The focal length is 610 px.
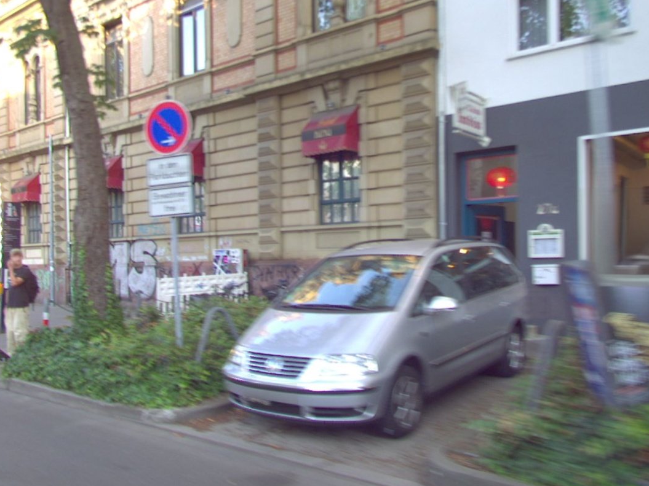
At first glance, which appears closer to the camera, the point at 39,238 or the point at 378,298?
the point at 378,298

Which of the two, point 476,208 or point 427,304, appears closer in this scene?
point 427,304

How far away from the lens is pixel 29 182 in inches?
794

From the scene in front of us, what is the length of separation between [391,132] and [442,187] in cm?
156

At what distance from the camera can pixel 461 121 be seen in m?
11.1

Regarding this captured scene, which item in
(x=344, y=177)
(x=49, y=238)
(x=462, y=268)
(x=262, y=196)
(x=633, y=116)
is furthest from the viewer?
(x=49, y=238)

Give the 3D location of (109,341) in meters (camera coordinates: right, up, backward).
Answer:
(-2.73, -1.22, -7.69)

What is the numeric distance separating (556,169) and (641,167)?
5547 mm

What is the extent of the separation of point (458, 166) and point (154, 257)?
8.88 meters

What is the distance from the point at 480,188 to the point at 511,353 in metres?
5.23

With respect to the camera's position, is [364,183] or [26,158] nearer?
[364,183]

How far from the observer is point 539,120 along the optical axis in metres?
10.3

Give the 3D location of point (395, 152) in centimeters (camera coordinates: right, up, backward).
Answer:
(136, 168, -1181)

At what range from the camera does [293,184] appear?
13.4 meters

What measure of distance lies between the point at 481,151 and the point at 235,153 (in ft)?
19.5

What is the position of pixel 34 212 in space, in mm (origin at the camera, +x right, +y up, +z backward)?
(-9934, 1001, -20843)

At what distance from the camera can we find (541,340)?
29.1ft

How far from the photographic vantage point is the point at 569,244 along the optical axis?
993 centimetres

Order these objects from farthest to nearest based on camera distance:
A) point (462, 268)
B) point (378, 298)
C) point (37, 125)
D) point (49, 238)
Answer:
point (37, 125) > point (49, 238) > point (462, 268) > point (378, 298)

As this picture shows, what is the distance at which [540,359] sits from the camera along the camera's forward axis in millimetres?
8074

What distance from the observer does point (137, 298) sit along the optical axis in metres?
9.96

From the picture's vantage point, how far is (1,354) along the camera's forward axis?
30.8 feet

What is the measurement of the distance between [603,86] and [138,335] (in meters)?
6.09
